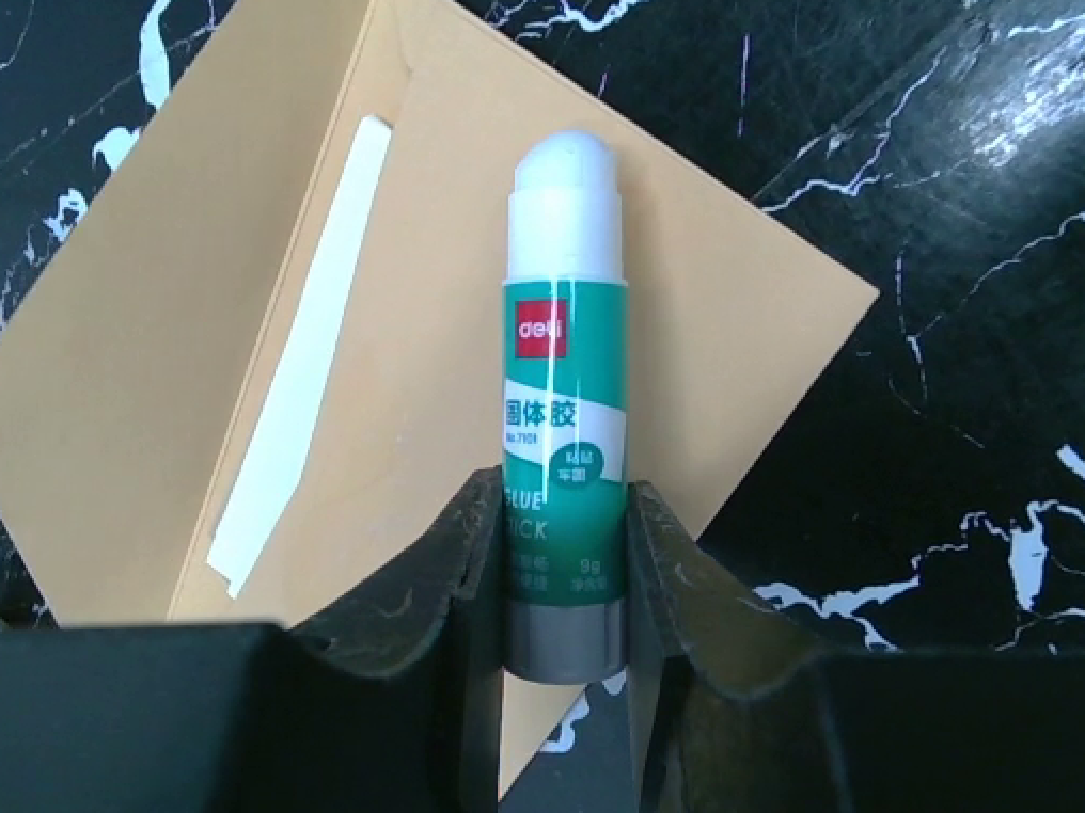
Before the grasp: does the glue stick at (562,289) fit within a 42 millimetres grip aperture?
yes
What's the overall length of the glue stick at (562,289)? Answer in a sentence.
My estimate is 82 millimetres.
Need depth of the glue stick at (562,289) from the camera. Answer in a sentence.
I'd estimate 121 millimetres.
